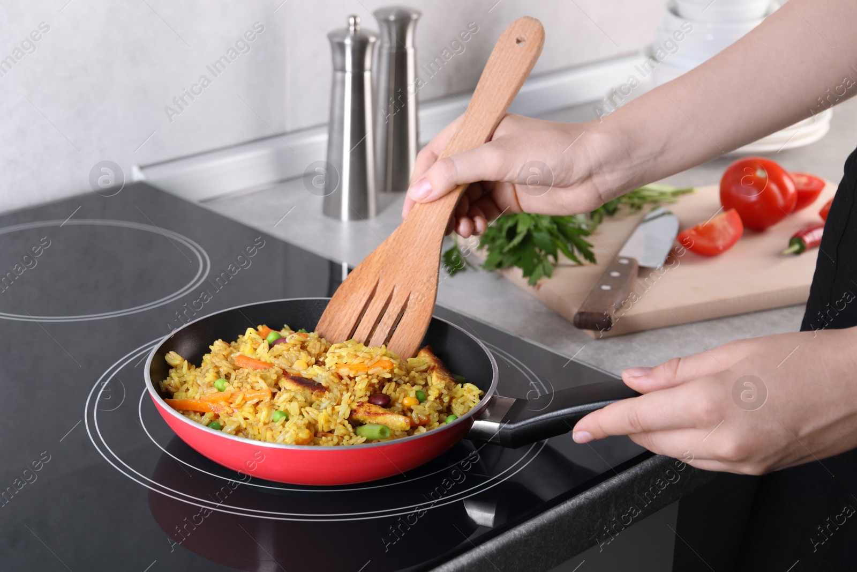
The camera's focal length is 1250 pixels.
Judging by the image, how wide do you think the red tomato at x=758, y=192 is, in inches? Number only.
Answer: 2.8
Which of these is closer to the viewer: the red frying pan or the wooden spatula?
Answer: red frying pan
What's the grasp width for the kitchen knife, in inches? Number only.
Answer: 1.0
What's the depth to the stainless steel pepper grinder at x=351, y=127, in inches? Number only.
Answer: 45.5
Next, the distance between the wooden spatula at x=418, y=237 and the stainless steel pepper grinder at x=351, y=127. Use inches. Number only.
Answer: 12.1
